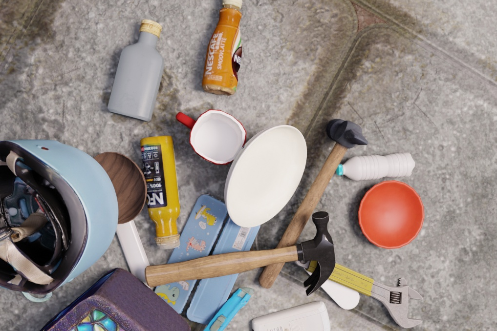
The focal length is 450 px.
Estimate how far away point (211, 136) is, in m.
0.69
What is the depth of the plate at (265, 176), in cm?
73.4
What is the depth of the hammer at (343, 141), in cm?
76.4
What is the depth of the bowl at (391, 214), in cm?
80.9
